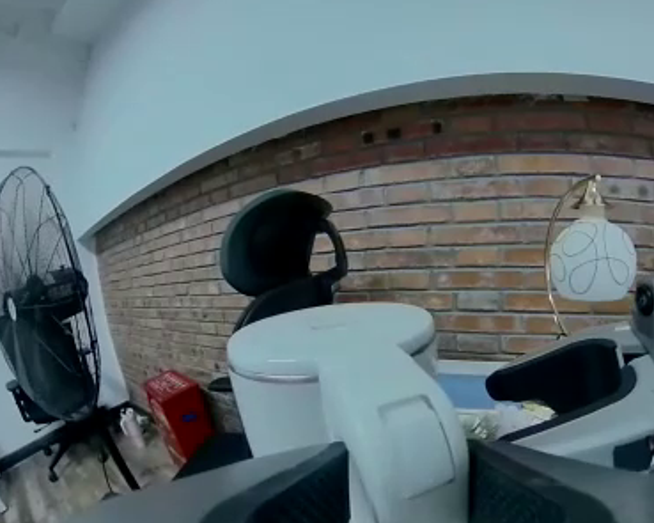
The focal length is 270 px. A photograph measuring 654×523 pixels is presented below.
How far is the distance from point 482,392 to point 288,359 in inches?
19.48

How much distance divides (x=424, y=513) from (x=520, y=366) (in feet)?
0.46

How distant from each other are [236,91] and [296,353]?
952 mm

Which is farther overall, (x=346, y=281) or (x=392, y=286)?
(x=346, y=281)

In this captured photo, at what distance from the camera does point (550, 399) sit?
0.13 metres

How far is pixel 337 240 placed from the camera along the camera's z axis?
534 millimetres

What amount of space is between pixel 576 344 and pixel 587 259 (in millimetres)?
219

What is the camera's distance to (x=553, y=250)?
0.30 m

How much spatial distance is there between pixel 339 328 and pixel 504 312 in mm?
625

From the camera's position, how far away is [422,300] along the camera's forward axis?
0.69 metres

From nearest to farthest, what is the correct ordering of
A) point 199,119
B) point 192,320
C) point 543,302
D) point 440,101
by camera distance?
point 543,302
point 440,101
point 199,119
point 192,320

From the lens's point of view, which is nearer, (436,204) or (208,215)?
(436,204)

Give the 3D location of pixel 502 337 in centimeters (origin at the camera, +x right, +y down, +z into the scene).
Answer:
(44.9, 18.9, 57.4)

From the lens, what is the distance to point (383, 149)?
726 millimetres

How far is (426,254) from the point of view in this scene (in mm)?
678

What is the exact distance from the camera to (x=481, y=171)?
0.59 metres

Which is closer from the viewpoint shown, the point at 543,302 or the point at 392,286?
the point at 543,302

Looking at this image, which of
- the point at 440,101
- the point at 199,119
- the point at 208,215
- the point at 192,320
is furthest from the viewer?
the point at 192,320

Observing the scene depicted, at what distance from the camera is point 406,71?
552 millimetres

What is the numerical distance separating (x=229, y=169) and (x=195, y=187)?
8.62 inches

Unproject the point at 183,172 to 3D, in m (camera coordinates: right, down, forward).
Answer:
(-0.565, -0.352, 1.059)

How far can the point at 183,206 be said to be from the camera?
120.8cm

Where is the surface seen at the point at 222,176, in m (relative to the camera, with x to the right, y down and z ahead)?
(-0.404, -0.328, 1.060)
